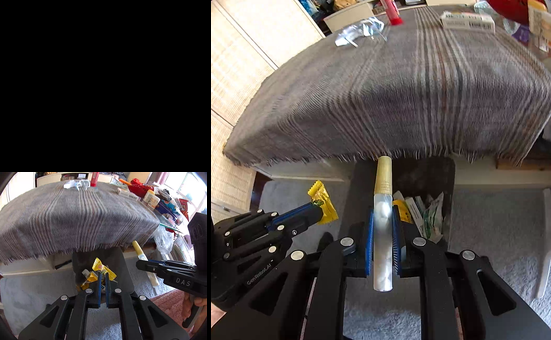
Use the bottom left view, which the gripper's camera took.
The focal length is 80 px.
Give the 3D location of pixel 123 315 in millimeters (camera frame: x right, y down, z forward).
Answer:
(15, 46, 46)

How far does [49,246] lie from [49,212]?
10.3 centimetres

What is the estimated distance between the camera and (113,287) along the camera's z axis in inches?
3.33

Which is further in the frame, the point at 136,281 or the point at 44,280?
the point at 136,281

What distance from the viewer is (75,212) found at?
13.9 centimetres

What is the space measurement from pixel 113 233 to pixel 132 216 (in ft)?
0.244

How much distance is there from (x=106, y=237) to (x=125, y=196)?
232 mm

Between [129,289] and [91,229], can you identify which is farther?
[129,289]

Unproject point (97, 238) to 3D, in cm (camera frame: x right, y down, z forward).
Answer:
(-1.9, -5.1, 23.3)

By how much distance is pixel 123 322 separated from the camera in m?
0.040

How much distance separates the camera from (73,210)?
0.454 feet

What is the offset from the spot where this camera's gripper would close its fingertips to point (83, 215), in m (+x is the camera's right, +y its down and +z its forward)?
(-0.042, -0.117, 0.018)

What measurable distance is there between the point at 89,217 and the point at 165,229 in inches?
17.05

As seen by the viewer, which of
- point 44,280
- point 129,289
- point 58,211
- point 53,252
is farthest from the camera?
point 44,280

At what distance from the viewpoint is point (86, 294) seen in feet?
0.234

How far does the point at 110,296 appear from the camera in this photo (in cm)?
7.3

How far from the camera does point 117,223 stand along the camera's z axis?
19.7cm

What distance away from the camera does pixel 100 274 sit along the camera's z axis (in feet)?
0.395

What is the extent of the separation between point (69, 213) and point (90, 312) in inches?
18.05

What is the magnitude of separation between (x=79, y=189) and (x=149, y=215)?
28.2cm

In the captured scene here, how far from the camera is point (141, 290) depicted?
0.494m

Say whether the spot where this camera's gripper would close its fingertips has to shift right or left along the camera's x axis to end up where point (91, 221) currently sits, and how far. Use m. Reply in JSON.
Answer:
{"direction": "left", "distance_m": 0.028}

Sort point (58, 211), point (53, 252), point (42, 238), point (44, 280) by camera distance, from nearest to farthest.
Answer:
point (58, 211), point (42, 238), point (53, 252), point (44, 280)

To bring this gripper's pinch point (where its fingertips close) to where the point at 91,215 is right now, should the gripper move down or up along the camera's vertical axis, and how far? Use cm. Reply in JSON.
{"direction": "up", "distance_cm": 12.1}

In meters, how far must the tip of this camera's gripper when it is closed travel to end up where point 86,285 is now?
0.219

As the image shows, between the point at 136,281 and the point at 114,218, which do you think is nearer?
the point at 114,218

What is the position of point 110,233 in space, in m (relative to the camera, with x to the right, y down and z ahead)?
(0.021, -0.065, 0.230)
